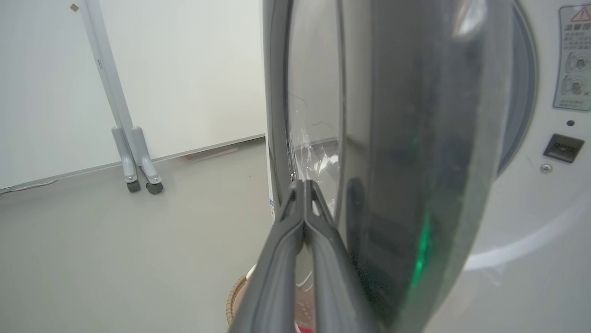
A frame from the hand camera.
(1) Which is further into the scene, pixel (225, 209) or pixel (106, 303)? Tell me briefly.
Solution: Pixel (225, 209) is the farther one.
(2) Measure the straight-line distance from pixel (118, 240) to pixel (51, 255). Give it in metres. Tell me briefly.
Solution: Looks like 0.188m.
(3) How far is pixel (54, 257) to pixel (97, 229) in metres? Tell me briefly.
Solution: I'd say 0.143m.
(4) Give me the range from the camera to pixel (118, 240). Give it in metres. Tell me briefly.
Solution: I'd estimate 0.729m.
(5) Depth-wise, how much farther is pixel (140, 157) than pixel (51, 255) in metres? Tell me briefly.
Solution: By about 0.317m.
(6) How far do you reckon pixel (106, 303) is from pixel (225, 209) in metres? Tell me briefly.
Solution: Around 0.432m.
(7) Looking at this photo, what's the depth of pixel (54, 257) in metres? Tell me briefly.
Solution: It's 0.649m away.
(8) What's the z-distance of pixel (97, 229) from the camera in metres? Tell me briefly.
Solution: It's 0.771m away.
